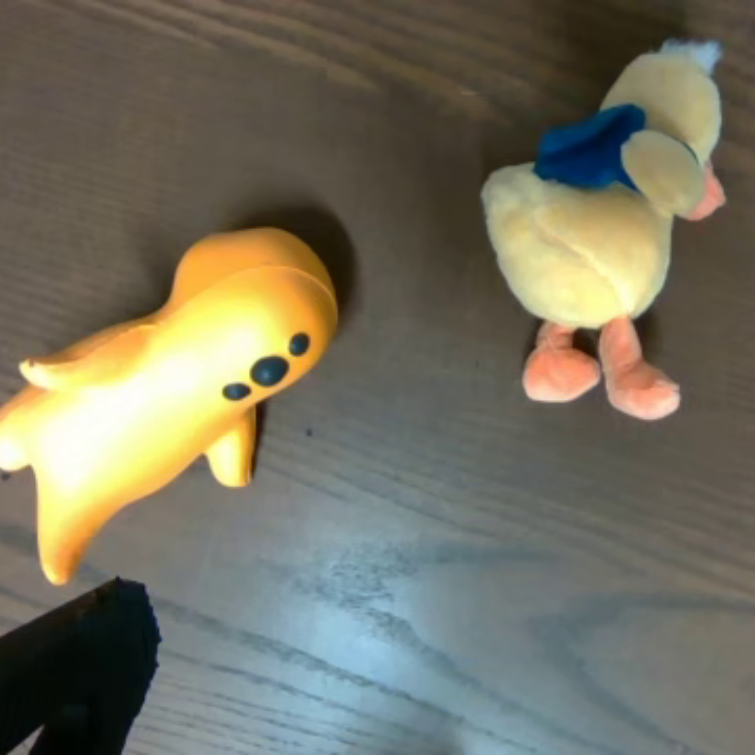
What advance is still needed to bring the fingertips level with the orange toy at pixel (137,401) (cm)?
14.0 cm
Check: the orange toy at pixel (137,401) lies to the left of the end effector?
Yes
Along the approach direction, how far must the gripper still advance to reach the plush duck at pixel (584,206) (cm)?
17.4 cm
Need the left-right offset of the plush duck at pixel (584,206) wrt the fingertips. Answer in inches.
1.7 in right
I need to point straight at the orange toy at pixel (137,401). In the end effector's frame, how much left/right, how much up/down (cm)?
11.5 cm left, then 4.0 cm down
